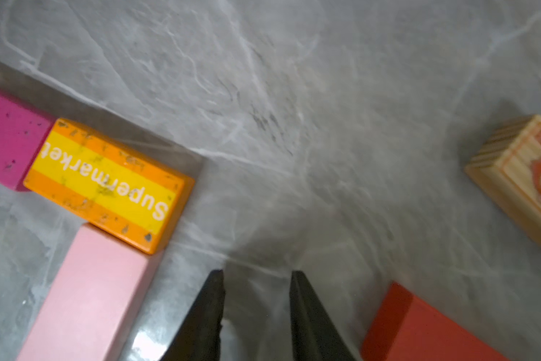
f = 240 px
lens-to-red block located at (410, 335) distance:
83 millimeters
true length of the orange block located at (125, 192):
59 millimeters
